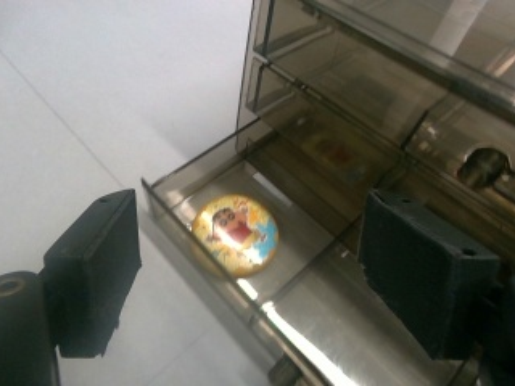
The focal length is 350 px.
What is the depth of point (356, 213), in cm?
17.1
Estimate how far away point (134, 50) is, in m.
0.279
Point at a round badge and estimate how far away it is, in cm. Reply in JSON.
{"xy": [234, 227], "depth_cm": 17.5}
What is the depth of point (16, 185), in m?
0.197
